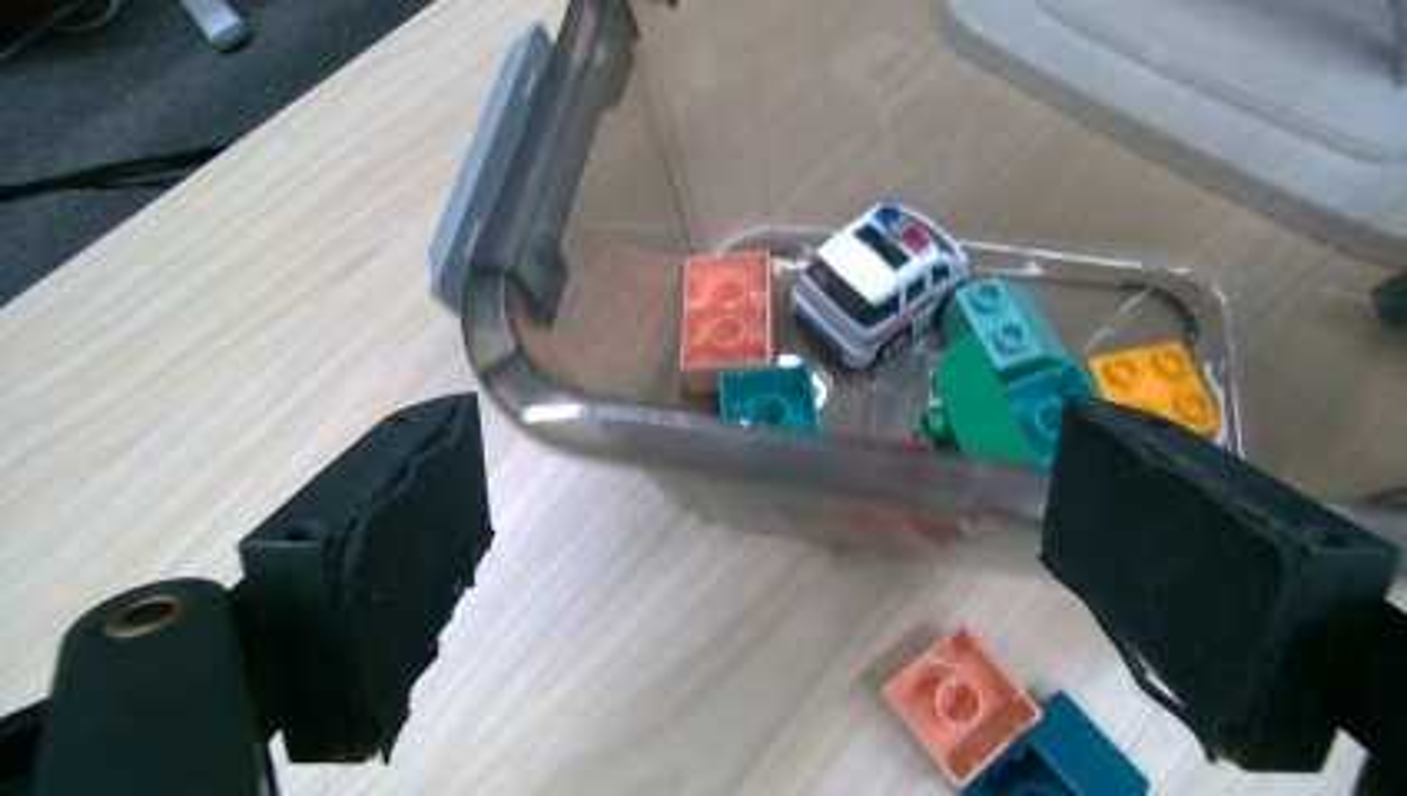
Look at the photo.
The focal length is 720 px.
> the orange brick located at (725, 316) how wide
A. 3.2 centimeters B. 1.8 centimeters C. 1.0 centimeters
A
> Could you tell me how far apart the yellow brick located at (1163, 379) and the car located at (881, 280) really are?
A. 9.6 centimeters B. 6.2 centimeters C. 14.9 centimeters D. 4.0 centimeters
A
